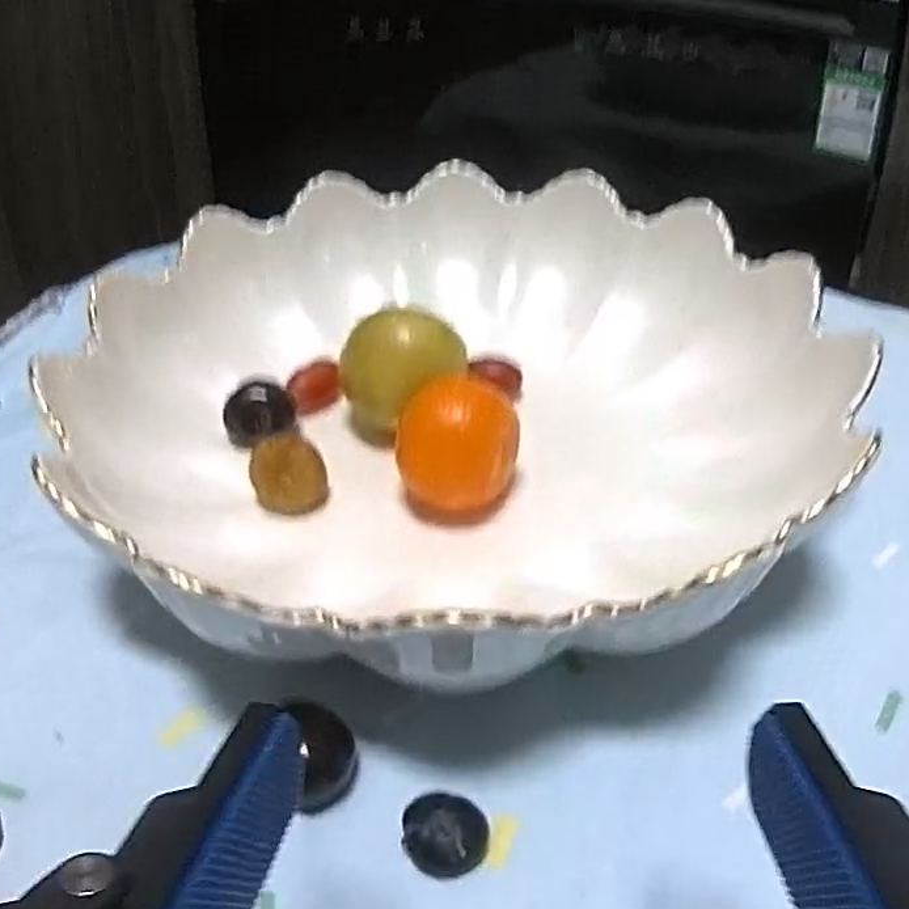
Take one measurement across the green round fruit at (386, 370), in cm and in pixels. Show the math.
Actual size ~ 4.5 cm
Opposite edges: (349, 408), (439, 319)
Apparent size = sqrt((439 - 349)**2 + (408 - 319)**2) = 127 px
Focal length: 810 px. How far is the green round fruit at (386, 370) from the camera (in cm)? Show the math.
Distance = focal length * actual size / apparent size = 810 * 4.5 / 127 = 28.7 cm
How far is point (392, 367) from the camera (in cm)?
27.4
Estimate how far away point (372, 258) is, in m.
0.352
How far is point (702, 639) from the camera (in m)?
0.233
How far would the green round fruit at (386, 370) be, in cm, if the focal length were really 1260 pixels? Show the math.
Distance = focal length * actual size / apparent size = 1260 * 4.5 / 127 = 44.6 cm
